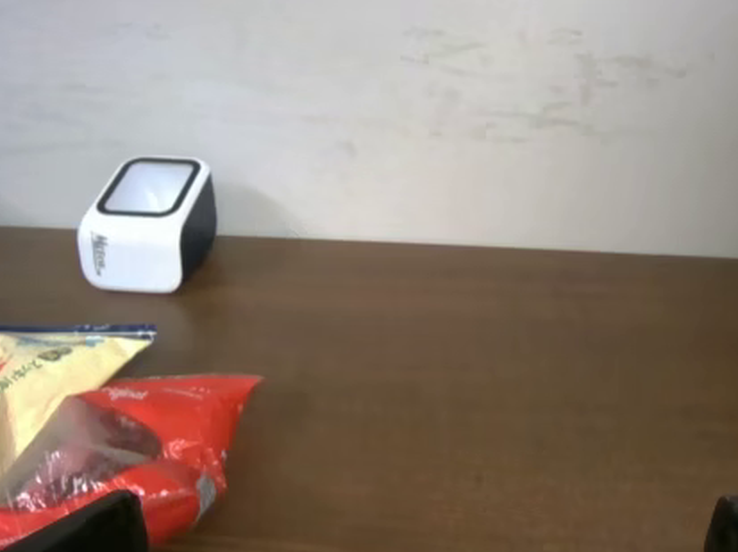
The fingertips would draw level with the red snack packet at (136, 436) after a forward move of 17.1 centimeters.
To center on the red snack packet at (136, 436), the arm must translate left.
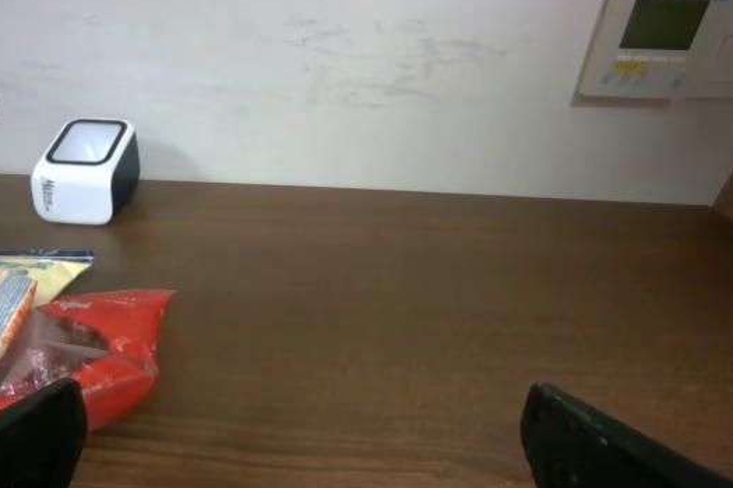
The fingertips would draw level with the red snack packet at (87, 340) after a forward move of 17.0 centimeters.
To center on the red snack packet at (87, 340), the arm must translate left.
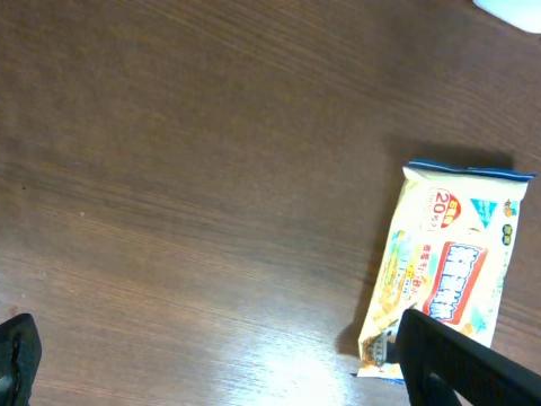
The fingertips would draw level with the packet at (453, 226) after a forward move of 21.5 centimeters.
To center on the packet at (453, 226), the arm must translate right.
